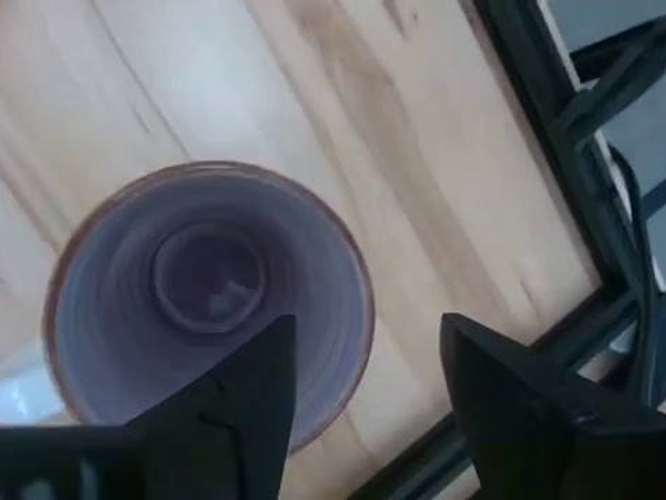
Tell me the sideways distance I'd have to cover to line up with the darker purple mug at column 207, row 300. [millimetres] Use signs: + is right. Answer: -68
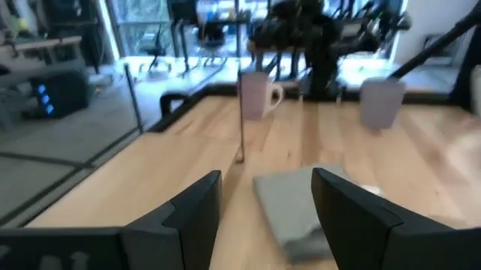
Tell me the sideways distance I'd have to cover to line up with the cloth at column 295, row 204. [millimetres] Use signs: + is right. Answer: 63
